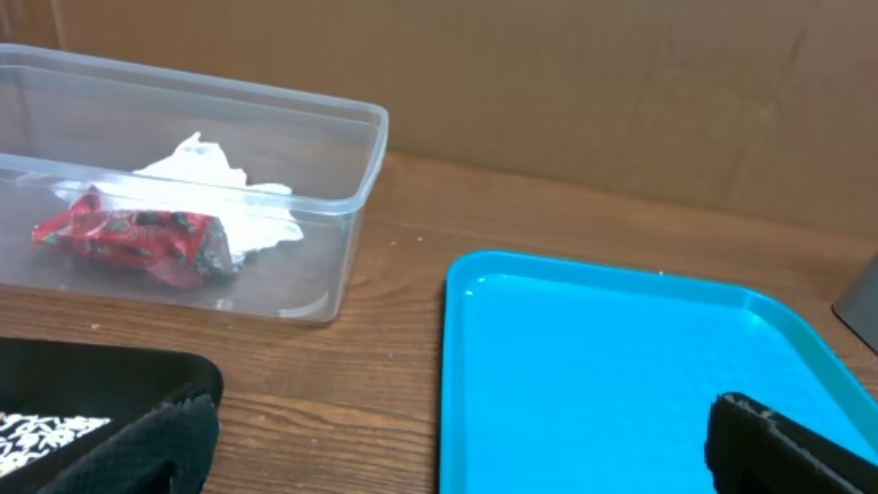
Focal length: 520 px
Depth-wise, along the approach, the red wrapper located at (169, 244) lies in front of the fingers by 20.0 centimetres.
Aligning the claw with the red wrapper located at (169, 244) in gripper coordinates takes 17.6 centimetres left and 7.1 centimetres down.
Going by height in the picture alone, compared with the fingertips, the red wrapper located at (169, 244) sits higher.
